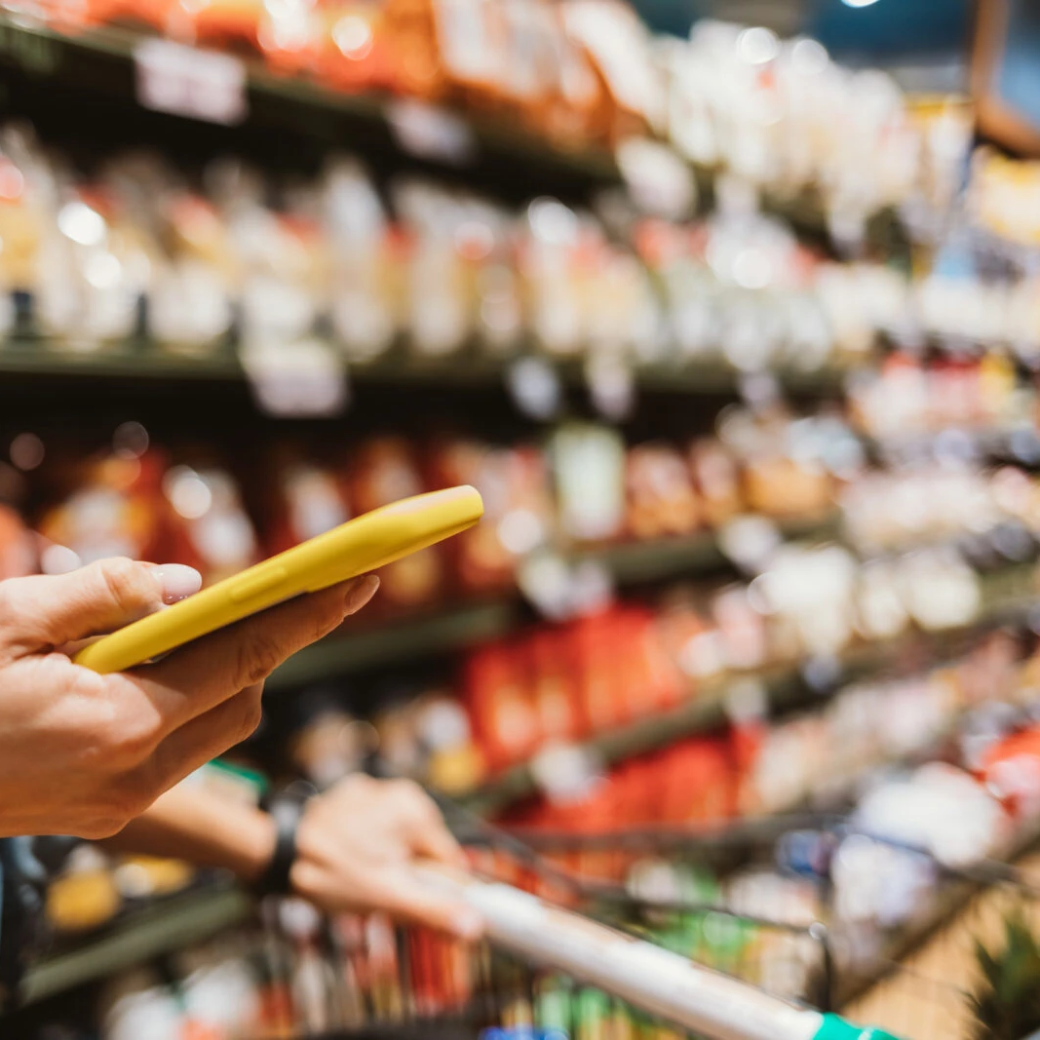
Please estimate how far the white price tag at pixel (x=190, y=81) lies from the wristwatch at pixel (x=286, y=841). (Unit: meters) 0.52 m
How far from the camera would you say the white price tag at pixel (x=190, y=81) is? (Unit: meters) 0.89 m
Answer this for the image: the wristwatch closer to the camera than the yellow smartphone? Answer yes or no. no
Compute the norm of the vector from the yellow smartphone at pixel (x=291, y=574) to the spot at (x=367, y=877). (Unit: meters) 0.33 m
What's the camera depth reading for the spot at (x=367, y=877)? (Unit: meters) 0.67 m
does the camera sit more than 2.1 m from the spot at (x=348, y=452)
Answer yes or no. no
